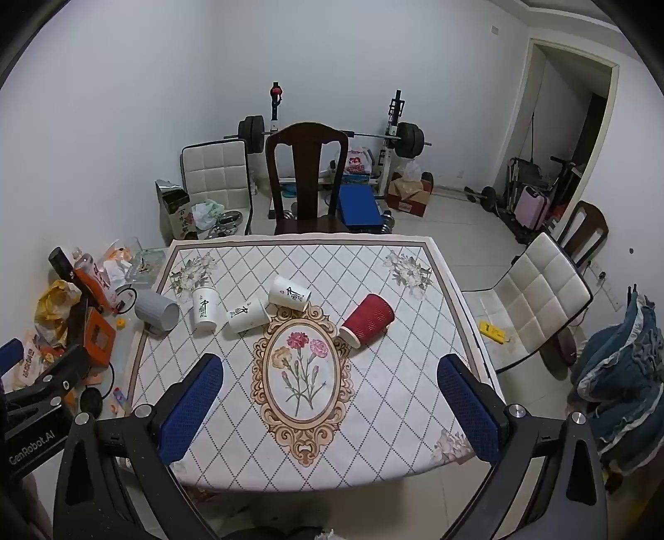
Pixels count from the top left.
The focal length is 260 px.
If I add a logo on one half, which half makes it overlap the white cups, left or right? left
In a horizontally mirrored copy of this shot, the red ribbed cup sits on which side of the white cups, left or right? left
